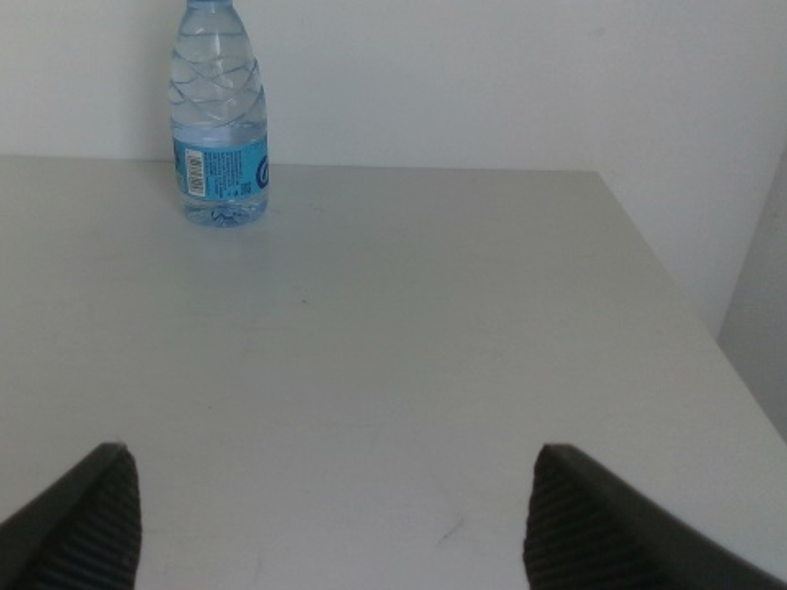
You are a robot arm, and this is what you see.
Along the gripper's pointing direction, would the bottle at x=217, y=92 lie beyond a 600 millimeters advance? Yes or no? No.
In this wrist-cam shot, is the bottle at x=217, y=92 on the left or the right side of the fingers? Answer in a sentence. The bottle at x=217, y=92 lies to the gripper's left.
